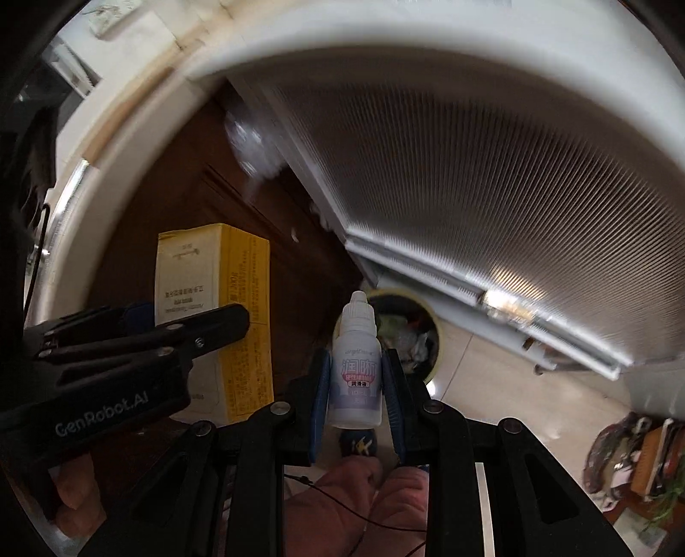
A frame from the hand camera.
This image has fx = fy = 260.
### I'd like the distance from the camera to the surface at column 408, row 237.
34.5 cm

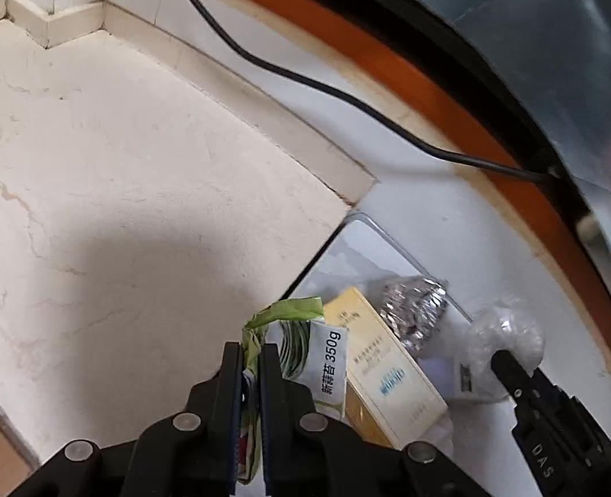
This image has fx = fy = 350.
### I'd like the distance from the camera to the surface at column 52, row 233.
20.5 cm

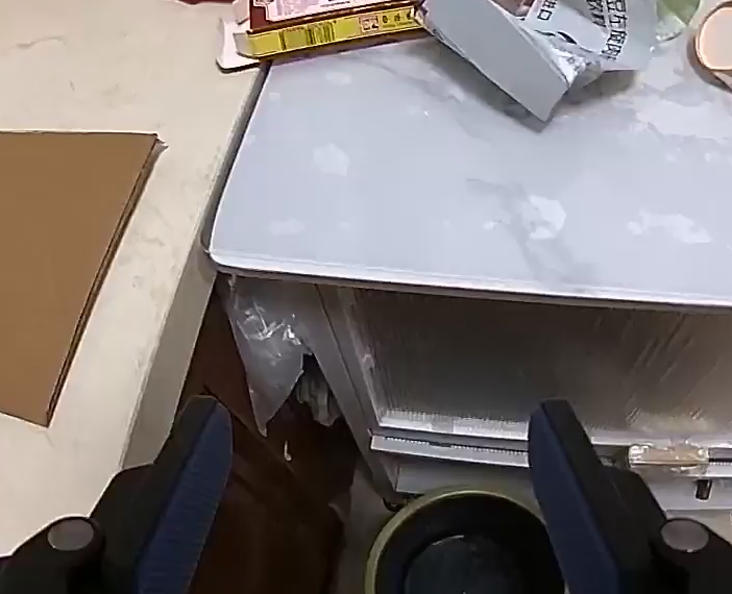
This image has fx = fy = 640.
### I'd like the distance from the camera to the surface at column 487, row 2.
32.4 cm

